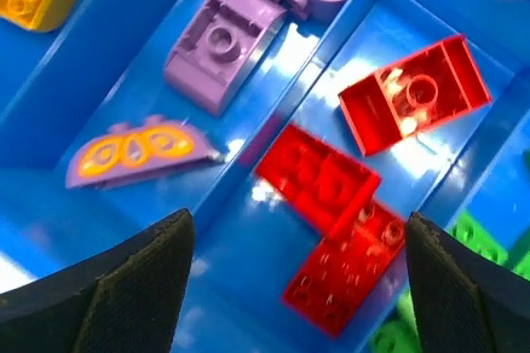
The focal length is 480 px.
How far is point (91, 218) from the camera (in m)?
0.212
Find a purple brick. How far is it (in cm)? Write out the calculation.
Pixel: (237, 23)
Endpoints: (191, 22), (254, 65)
Apparent size = sqrt((254 - 191)**2 + (65 - 22)**2) = 76 px
Physical size ~ 3.5 cm
Depth = focal length * physical size / apparent size = 480 * 3.5 / 76 = 22.1 cm
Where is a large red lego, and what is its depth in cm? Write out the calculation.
Pixel: (431, 87)
Endpoints: (348, 123), (475, 67)
Apparent size = sqrt((475 - 348)**2 + (123 - 67)**2) = 139 px
Physical size ~ 6.0 cm
Depth = focal length * physical size / apparent size = 480 * 6.0 / 139 = 20.7 cm
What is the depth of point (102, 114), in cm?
23.9
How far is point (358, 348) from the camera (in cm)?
18.2
